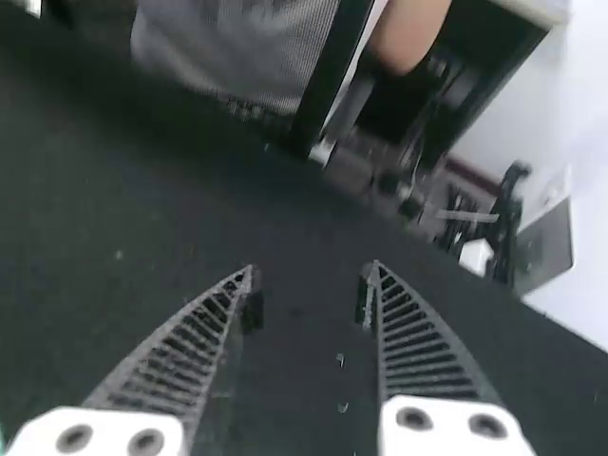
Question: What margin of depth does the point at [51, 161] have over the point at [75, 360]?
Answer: 7.6 centimeters

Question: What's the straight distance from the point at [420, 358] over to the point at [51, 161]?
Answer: 34.5 centimeters

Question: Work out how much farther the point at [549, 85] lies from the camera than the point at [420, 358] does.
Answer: 128.8 centimeters

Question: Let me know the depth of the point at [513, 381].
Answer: 37.0 centimeters

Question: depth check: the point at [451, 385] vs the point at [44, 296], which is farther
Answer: The point at [44, 296]

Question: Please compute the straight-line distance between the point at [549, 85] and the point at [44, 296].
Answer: 153.5 centimeters

